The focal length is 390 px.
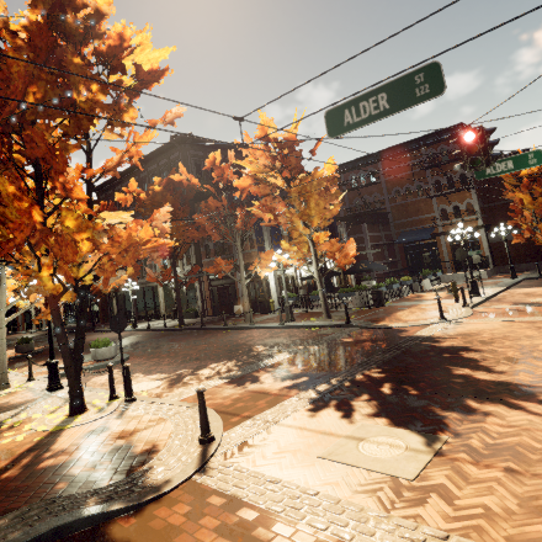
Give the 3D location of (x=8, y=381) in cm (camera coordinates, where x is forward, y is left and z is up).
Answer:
(1277, 879, -363)

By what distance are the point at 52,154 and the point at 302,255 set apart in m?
14.2

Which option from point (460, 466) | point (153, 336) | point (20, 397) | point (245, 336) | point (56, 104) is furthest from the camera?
point (153, 336)

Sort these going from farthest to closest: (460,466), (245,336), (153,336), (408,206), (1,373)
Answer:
(408,206) → (153,336) → (245,336) → (1,373) → (460,466)

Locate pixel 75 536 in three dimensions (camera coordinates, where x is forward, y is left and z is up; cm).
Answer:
(465, 225, -299)

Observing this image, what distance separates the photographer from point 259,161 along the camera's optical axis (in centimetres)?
1971

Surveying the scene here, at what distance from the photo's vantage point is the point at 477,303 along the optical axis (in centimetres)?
1851

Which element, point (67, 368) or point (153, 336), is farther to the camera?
point (153, 336)

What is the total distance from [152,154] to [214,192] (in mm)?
13576

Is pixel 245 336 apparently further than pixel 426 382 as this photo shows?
Yes

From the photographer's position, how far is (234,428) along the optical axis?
7.43m

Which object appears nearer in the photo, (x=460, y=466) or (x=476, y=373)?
(x=460, y=466)

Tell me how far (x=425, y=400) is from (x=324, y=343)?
22.2ft

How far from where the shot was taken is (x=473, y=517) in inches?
173

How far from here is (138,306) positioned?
36.5 metres

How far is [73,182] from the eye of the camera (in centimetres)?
768

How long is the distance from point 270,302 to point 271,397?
16532 mm

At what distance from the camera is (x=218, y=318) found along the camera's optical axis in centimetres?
2780

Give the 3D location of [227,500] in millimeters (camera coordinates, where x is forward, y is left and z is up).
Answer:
(5095, 565, -2742)

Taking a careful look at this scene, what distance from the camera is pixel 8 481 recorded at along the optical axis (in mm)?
5960

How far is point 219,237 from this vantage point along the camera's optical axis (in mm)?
23151

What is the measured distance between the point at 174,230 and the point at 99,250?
642 inches

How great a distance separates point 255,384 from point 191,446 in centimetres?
350
